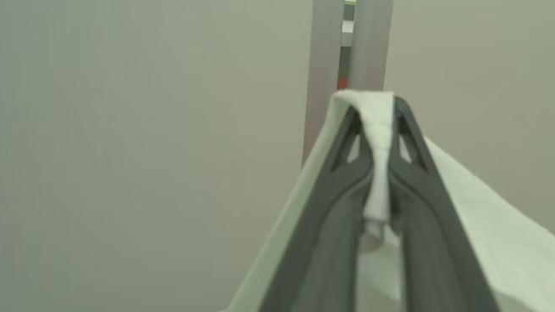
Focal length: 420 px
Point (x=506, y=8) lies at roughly 39.7 centimeters from the camera.
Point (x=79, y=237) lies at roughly 42.6 centimeters from the camera.
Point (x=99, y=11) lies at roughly 36.3 centimeters from the camera.
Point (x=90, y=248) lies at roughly 43.1 centimeters from the camera.
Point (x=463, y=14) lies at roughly 39.6 centimeters from the camera.
